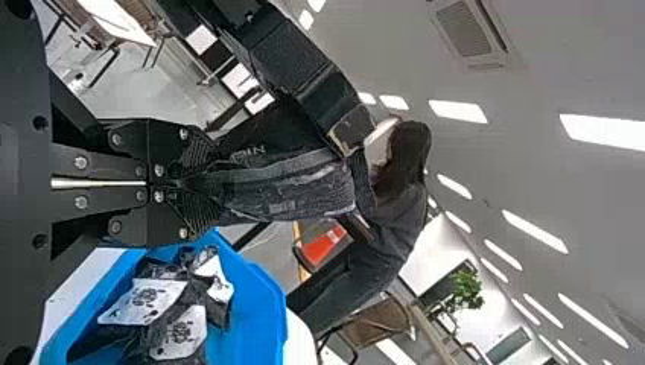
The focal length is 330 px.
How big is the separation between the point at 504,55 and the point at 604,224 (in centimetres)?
220.1

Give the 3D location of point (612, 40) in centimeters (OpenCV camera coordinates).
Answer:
(168.3, -83.4, 194.2)

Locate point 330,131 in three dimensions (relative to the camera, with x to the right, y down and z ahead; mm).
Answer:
(2, -25, 167)

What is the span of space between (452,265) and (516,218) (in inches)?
131.31

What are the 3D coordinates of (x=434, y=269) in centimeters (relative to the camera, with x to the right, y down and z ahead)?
(265.6, 222.0, 821.4)

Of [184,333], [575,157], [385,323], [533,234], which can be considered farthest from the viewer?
[533,234]

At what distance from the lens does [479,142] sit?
4.51m

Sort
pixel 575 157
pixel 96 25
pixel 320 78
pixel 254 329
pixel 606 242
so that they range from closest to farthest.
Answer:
pixel 320 78 < pixel 254 329 < pixel 96 25 < pixel 575 157 < pixel 606 242

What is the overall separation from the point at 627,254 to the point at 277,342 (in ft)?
14.81

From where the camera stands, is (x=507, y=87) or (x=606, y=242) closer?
(x=507, y=87)

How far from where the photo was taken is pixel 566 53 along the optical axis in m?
2.26

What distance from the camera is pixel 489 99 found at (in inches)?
140.84

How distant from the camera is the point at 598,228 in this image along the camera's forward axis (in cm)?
361.7

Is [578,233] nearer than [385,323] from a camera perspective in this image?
No

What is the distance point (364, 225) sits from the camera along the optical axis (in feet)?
4.30

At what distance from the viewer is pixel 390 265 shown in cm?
157.2

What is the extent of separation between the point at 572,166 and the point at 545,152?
0.29 meters

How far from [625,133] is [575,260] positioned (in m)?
3.13

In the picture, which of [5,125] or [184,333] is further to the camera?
[184,333]

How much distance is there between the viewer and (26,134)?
90 millimetres

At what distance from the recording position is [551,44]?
2.31m

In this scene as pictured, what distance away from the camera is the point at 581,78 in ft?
7.57

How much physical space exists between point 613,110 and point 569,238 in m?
2.66
